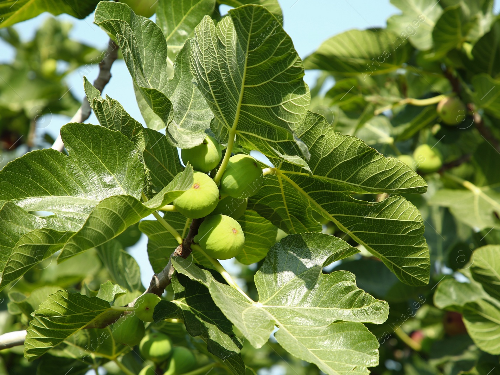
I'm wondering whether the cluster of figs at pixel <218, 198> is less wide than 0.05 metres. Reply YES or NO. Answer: NO
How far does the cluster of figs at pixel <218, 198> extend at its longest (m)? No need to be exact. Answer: 0.10
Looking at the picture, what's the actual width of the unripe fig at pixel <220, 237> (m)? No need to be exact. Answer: 0.04
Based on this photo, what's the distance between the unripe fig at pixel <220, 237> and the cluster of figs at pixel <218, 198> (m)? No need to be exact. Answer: 0.03
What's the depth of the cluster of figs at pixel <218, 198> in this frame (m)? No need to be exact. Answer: 0.55
